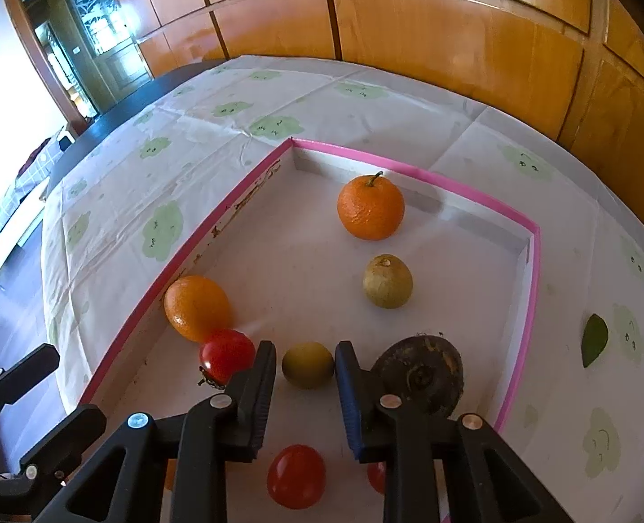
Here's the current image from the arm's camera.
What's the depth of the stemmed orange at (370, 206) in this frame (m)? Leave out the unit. 0.148
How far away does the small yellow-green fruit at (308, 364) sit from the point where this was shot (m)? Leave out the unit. 0.117
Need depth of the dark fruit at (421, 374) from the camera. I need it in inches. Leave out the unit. 4.1
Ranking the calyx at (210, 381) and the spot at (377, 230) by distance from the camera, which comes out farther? spot at (377, 230)
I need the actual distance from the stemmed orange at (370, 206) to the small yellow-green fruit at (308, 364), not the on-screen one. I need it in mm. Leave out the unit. 88
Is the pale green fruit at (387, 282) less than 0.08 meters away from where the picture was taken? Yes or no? no
